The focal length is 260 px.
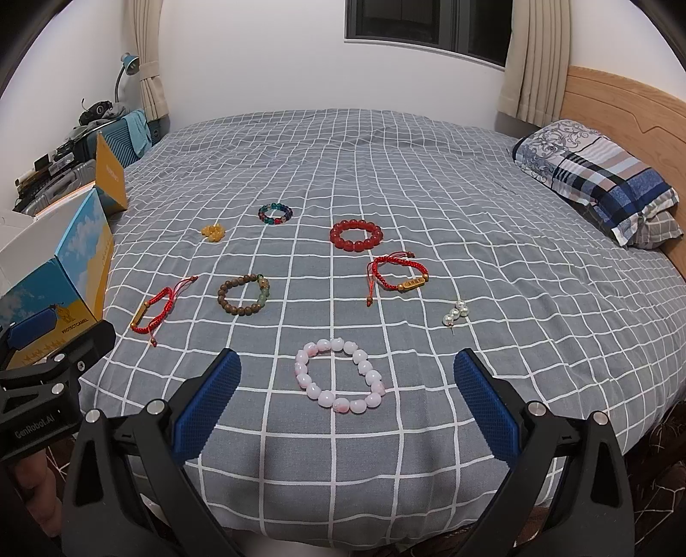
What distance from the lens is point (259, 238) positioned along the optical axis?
13.90 inches

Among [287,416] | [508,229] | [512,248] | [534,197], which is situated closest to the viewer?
[287,416]

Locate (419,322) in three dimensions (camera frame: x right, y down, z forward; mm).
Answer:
(70, 44, 261)

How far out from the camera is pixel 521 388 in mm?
192

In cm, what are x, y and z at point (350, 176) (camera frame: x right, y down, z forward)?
(0.0, -23.8, 58.2)

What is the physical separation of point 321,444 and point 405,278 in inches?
8.14

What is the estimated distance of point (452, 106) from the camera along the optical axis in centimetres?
101.0

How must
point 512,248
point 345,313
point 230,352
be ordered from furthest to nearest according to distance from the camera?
point 512,248 > point 345,313 > point 230,352

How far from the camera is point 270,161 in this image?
0.685m

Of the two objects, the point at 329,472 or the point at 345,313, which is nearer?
the point at 329,472

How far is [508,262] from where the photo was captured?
34.1 centimetres

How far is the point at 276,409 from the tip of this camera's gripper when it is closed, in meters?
0.095

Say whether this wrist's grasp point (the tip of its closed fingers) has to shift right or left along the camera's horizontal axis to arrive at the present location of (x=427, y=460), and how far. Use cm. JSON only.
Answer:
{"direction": "right", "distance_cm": 5.4}

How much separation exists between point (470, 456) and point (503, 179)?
0.784 meters

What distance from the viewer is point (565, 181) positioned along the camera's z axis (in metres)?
0.568

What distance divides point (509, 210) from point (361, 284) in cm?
39.4

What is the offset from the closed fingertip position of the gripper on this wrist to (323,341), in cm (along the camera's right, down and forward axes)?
(-2.4, 1.7, 9.5)

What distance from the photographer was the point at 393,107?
1.039 metres

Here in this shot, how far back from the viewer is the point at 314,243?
1.153 feet

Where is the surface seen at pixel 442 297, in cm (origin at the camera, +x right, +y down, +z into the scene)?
(10.4, 2.1, 28.7)

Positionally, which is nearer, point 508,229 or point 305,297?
point 305,297

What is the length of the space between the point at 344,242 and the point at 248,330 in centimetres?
17.4

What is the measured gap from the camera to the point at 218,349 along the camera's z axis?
0.221 m

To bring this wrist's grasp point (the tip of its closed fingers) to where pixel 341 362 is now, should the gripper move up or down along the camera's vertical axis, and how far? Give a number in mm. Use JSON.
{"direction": "down", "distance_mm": 34}

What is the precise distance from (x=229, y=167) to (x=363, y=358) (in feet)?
2.257

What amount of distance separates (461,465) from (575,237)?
0.528 metres

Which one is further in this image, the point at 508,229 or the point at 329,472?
the point at 508,229
